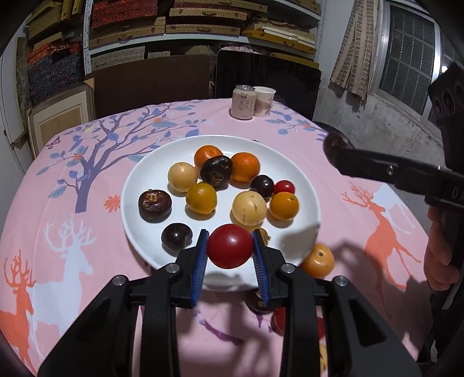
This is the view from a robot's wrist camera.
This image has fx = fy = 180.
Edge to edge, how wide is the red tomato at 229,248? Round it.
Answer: Probably around 3 cm.
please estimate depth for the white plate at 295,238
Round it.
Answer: Somewhere near 20 cm.
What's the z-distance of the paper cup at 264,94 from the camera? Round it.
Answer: 44 cm from the camera.
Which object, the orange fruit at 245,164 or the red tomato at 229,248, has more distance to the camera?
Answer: The orange fruit, by depth.
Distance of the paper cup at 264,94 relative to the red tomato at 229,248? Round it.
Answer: About 47 cm apart.
